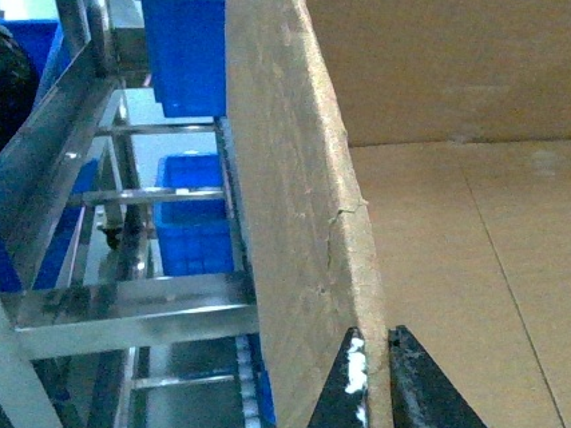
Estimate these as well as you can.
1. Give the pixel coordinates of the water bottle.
I'd need a view that shows the water bottle, and this one doesn't.
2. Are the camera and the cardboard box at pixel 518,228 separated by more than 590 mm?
Nope.
